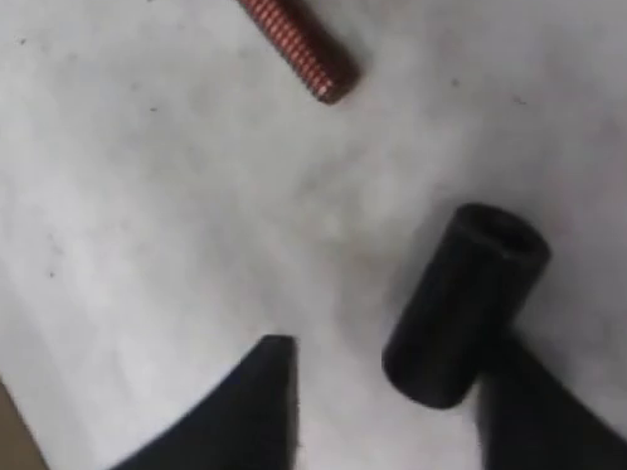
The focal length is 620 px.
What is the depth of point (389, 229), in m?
0.12
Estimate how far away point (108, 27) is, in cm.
13.0
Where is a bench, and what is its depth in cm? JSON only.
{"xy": [608, 130], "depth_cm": 9.7}
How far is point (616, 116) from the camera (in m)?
0.10
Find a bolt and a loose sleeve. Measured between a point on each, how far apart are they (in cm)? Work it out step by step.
Bolt: at (287, 35), depth: about 10.9 cm
Loose sleeve: at (468, 301), depth: about 9.8 cm
Difference across the image: about 5.4 cm
Depth difference = 10.9 - 9.8 = 1.1 cm
Total distance = sqrt(difference across the image^2 + depth difference^2) = sqrt(5.4^2 + 1.1^2) = 5.5 cm
